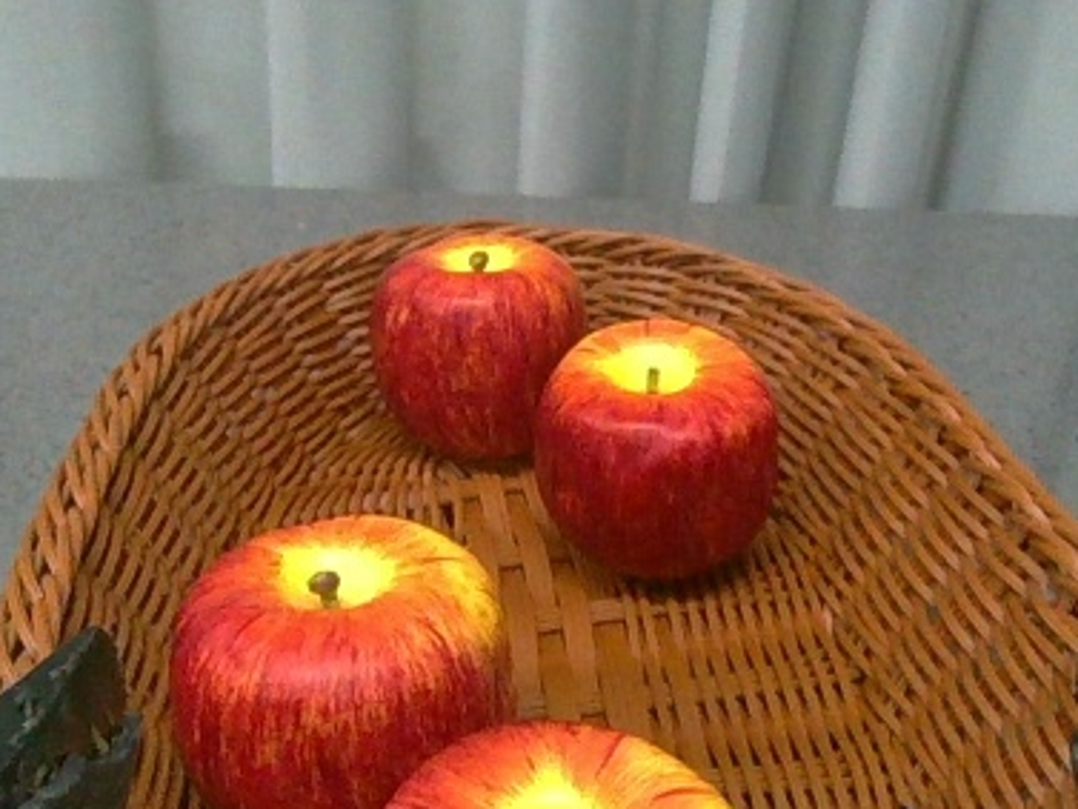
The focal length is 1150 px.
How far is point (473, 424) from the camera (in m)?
0.359
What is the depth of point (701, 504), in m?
0.300
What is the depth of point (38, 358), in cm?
47.3
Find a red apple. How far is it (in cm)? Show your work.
Location: (473, 313)
Edges: (419, 439), (513, 237)
Apparent span = √((513 − 419)² + (439 − 237)²) = 223 px
Actual span ≈ 7.2 cm
Distance from the camera = focal length × actual span / apparent span = 1150 × 7.2 / 223 = 37.1 cm
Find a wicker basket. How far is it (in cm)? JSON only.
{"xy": [867, 681], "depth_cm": 29.4}
